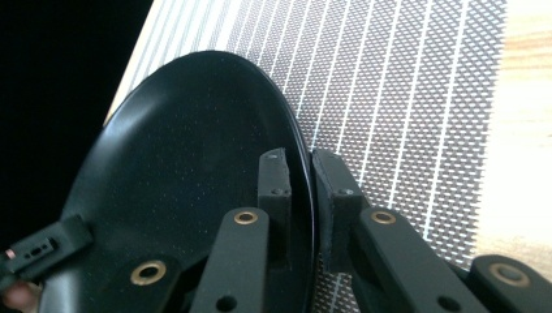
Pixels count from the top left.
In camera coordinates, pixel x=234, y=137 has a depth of fifteen centimetres.
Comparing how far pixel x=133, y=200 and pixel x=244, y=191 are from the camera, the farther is pixel x=133, y=200.
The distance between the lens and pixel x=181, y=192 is seventeen centimetres.
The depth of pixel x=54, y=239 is eighteen centimetres.
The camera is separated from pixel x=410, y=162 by ten centimetres.
